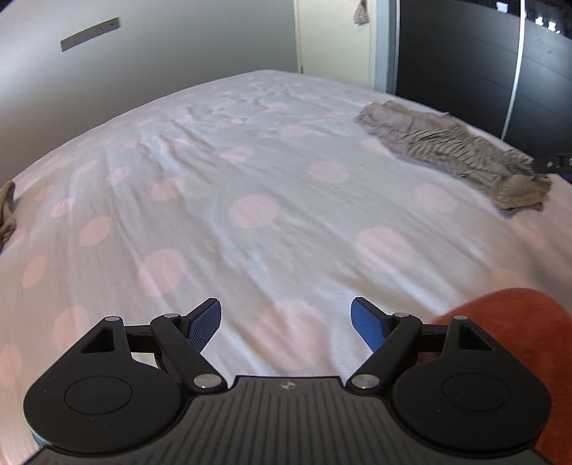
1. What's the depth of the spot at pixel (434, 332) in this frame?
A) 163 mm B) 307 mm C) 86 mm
C)
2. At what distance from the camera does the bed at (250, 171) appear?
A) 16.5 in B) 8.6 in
A)
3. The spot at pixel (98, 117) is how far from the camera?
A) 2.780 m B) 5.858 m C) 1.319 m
C)
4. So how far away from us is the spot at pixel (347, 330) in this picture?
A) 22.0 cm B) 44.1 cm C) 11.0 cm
A)
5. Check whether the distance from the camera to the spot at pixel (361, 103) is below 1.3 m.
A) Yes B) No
A)
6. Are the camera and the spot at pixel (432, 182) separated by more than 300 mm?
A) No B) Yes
B)
